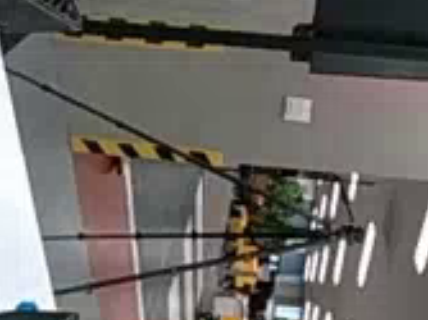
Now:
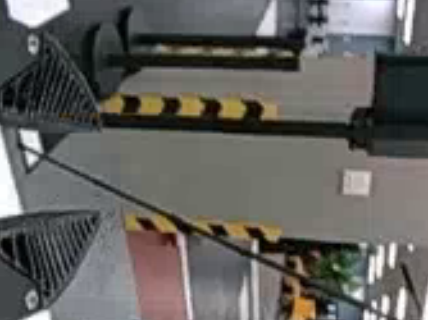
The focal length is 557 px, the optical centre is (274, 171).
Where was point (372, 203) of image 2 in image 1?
[312, 130]
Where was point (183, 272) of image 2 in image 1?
[128, 199]
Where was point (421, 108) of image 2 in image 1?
[359, 25]
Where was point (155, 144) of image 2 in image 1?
[109, 64]
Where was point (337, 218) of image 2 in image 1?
[278, 145]
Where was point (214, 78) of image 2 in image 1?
[161, 0]
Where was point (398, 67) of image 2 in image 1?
out of view
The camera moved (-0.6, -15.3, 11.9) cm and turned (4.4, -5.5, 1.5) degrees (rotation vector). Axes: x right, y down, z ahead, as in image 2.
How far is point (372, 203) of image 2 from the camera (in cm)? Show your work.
Match in image 1: (312, 130)
Lens distortion: small
With the camera's turn undone = (312, 130) rotated by (-4.4, 5.5, -1.5) degrees = (366, 171)
Shift in y = 171 - 203 = -32 px
Pixels from centre = 171 - 171 = 0 px
Depth = (focal length * move down - pixels from centre * move ahead) / shift = (557 * (-15.3) - 0 * 11.9) / (-32) = (-8522.1 - 0) / (-32) = -8522.1 / (-32) = 266.3 cm
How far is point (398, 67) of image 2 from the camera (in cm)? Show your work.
Match in image 1: out of view, so can't triangulate
Estimated depth ~ 164.7 cm
